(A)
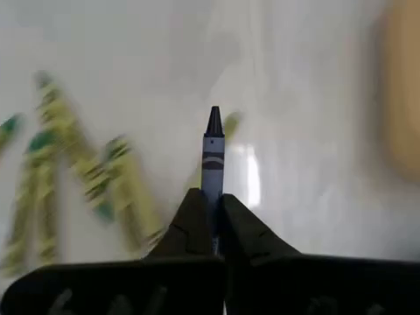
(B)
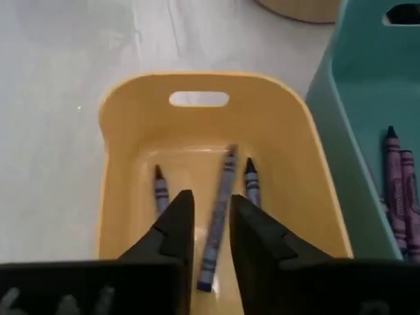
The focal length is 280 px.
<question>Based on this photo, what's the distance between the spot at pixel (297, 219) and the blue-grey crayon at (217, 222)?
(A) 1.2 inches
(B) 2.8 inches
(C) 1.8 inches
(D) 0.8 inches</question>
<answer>C</answer>
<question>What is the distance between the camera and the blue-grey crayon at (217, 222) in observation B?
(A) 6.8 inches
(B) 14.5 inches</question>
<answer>A</answer>
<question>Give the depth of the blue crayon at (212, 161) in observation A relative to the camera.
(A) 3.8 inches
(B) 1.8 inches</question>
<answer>A</answer>
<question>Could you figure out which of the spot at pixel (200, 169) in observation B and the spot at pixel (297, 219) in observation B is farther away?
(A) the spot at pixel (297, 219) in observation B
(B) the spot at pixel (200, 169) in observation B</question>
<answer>B</answer>
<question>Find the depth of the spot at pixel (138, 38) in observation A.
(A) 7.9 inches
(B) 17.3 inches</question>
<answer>A</answer>
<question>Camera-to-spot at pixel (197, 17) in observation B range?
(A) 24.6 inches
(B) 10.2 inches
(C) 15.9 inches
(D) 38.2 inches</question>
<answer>B</answer>
